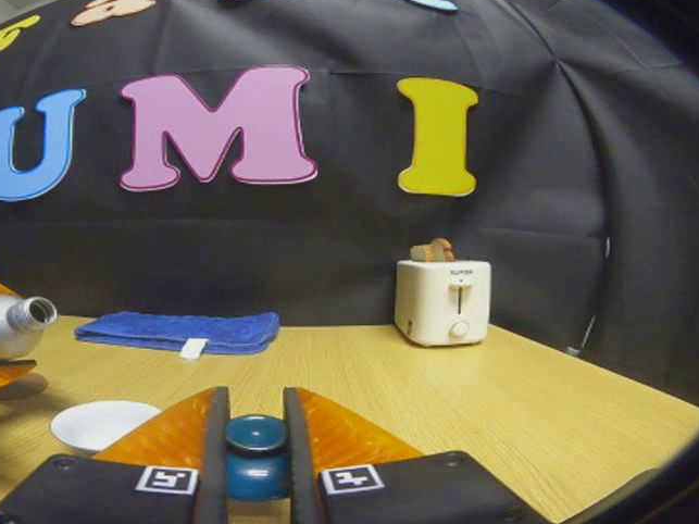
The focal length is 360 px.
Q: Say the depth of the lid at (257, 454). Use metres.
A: That's 0.09m.
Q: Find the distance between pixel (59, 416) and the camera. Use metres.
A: I'd say 0.15m.
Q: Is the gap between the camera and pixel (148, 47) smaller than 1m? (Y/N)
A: Y.
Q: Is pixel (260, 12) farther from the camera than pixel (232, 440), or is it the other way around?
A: Pixel (260, 12), by depth.
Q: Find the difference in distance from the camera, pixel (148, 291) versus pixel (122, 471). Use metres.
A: 0.55m more distance.
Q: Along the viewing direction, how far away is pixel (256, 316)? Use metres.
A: 0.65m or so.
